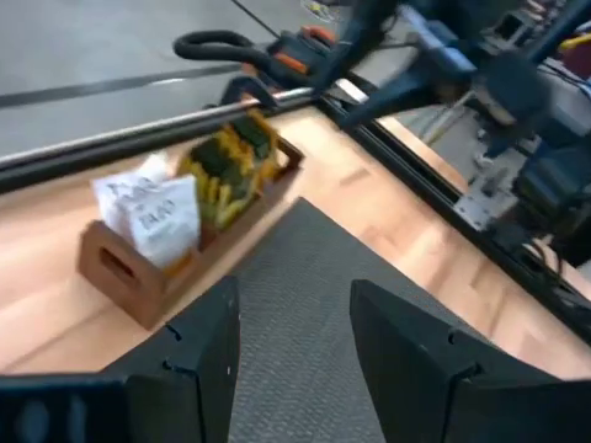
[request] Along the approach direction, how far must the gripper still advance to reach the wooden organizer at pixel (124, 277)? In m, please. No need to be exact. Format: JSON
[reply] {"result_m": 0.16}
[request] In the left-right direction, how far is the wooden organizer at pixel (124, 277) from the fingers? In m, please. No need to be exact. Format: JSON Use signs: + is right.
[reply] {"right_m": -0.11}
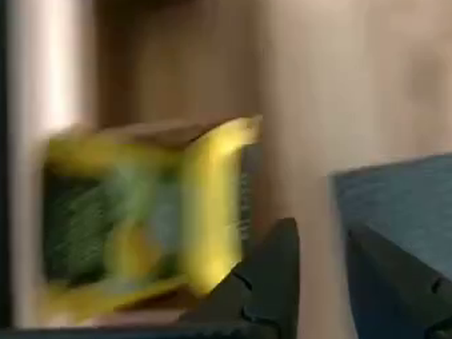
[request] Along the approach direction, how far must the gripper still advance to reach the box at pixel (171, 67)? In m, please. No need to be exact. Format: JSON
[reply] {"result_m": 0.15}
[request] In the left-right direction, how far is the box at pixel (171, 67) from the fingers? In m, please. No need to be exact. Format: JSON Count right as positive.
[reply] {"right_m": -0.08}
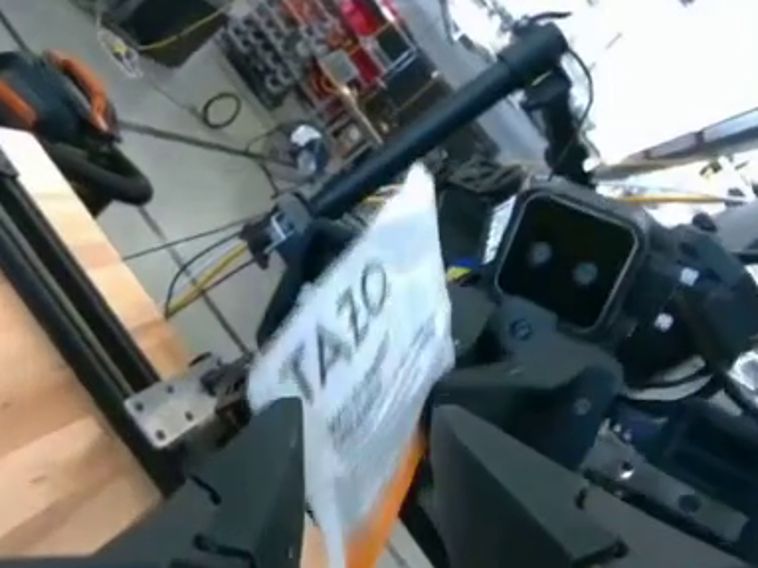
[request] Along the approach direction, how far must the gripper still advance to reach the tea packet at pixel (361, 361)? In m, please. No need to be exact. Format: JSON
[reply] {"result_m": 0.03}
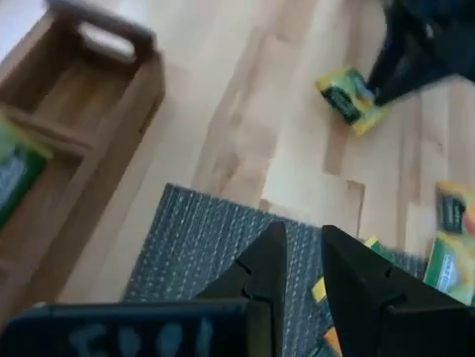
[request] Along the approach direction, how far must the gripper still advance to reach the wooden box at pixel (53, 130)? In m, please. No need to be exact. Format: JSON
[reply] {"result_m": 0.11}
